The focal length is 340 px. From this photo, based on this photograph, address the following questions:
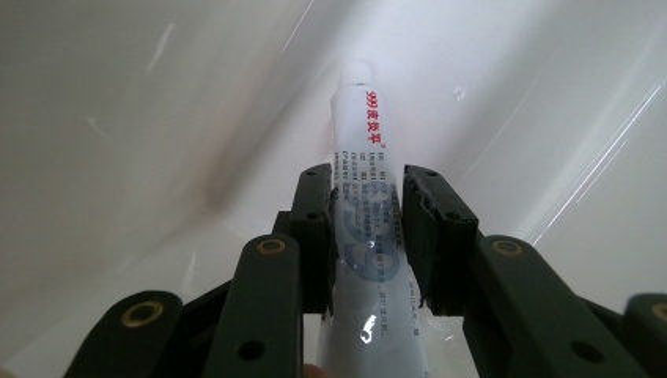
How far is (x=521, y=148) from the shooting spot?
0.159 metres

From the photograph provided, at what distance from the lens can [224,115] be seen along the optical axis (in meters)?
0.152

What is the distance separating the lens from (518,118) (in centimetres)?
15.6

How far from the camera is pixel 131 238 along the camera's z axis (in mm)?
163

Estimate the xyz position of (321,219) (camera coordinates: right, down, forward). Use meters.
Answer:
(-0.003, 0.007, 0.079)

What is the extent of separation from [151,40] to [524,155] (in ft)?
0.573

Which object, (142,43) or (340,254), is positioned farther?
(142,43)

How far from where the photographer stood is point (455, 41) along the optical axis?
0.488ft

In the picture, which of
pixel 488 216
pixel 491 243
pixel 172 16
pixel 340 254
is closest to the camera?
pixel 491 243

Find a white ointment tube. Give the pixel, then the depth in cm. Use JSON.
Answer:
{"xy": [370, 196], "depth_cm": 10.3}

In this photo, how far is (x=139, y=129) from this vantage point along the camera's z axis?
0.500 ft

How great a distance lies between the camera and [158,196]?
159mm

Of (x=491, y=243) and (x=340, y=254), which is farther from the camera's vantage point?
(x=340, y=254)

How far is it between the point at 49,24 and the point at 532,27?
0.206 meters

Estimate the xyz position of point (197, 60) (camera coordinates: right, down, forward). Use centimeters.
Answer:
(-5.9, -5.6, 14.7)

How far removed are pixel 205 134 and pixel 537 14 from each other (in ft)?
0.509

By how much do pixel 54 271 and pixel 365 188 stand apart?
16.3 cm

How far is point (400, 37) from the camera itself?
0.148 meters
